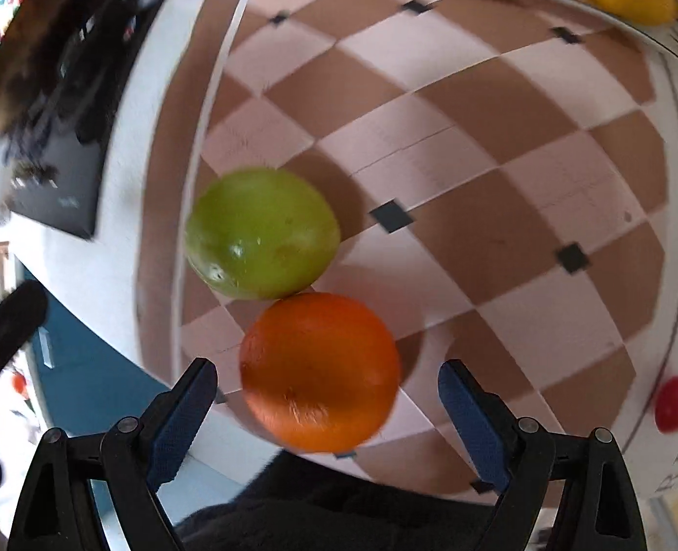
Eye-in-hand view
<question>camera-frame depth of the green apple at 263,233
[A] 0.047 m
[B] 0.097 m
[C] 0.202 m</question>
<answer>B</answer>
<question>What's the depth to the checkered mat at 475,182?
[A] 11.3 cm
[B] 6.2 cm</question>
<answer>A</answer>
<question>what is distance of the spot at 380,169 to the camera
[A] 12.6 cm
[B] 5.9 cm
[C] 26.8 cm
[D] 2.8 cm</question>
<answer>A</answer>
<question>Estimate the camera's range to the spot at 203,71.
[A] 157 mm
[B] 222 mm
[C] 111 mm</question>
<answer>A</answer>
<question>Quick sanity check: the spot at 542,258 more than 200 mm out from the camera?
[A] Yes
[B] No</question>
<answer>B</answer>
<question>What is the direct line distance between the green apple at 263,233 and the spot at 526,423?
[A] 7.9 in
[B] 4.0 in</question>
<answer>B</answer>
